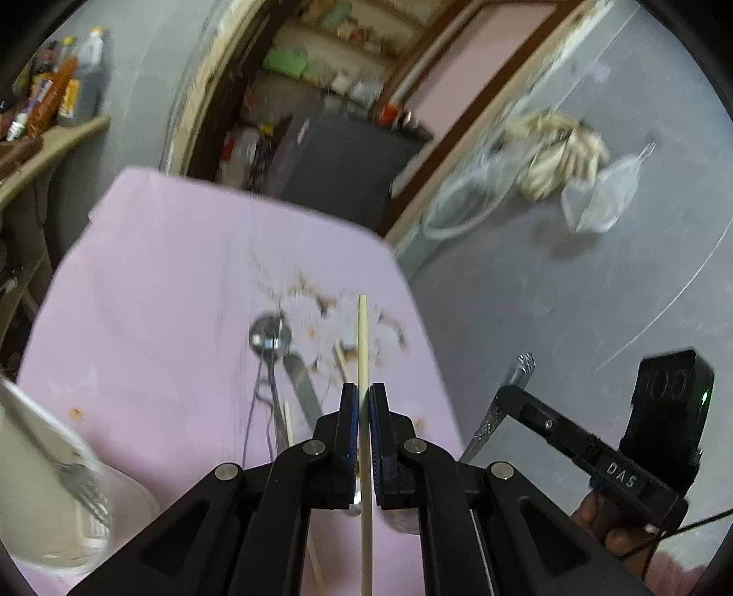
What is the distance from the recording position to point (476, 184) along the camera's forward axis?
0.600 meters

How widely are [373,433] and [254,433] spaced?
159 millimetres

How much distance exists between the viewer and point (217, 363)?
22.6 centimetres

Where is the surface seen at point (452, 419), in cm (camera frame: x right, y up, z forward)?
(11.8, -13.0, 34.0)

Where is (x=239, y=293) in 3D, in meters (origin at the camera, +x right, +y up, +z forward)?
(-0.133, 0.029, 0.286)

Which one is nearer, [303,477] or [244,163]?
[303,477]

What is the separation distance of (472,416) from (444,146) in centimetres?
79.2

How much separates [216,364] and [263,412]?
6.0 centimetres

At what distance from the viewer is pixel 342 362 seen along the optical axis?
305 millimetres

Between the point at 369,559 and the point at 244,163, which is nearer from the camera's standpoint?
the point at 369,559

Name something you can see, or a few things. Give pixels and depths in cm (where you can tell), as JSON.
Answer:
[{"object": "dark cabinet", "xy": [348, 169], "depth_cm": 100.2}, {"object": "large steel spoon", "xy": [270, 334], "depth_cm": 26.2}, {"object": "steel knife", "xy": [300, 390], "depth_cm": 25.4}, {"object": "pale wooden chopstick", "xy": [363, 338]}, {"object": "grey floor", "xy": [573, 284], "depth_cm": 49.5}, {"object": "fork", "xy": [86, 485]}]

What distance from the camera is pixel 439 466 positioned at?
69 millimetres

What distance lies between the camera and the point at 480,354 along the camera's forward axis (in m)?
0.695

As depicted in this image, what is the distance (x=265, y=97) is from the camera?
1.274 meters

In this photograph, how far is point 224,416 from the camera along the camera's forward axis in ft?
0.656

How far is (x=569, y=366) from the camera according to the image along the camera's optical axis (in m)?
0.478

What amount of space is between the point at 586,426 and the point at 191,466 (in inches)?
25.42

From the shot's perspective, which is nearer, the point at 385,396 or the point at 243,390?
the point at 385,396
